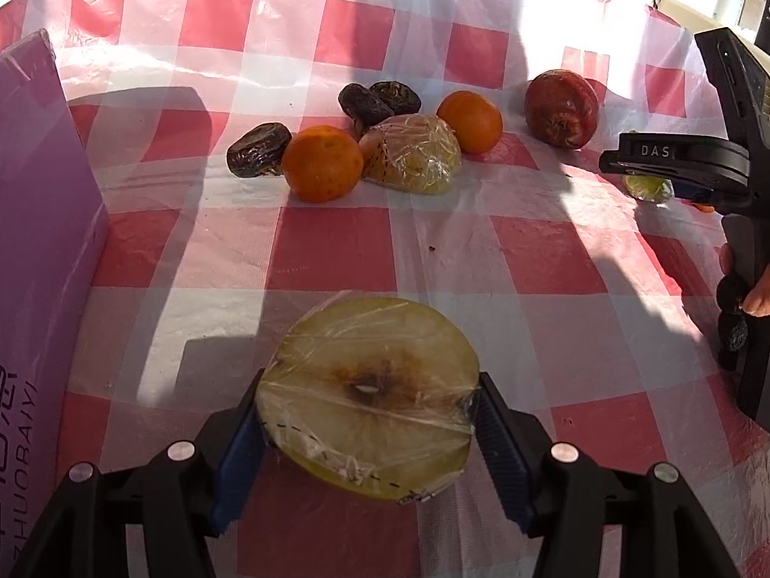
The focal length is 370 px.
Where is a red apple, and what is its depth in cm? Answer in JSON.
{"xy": [562, 106], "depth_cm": 22.8}
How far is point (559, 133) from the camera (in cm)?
24.5
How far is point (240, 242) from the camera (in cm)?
16.8
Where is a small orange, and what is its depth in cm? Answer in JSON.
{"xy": [321, 163], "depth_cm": 17.1}
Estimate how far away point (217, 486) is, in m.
0.064
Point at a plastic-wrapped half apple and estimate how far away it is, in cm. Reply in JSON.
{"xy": [368, 386], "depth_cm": 9.7}
